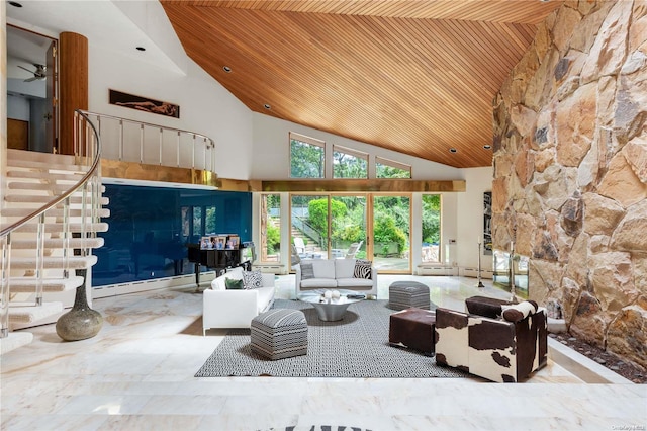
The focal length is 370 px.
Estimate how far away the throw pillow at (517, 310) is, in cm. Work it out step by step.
Edge pixels: (500, 315), (538, 307)
True size ~ 39.5 cm
Apparent size = sqrt((538 - 500)**2 + (315 - 307)**2) = 39 px
Distance = focal length * true size / apparent size = 370 * 39.5 / 39 = 374.7 cm
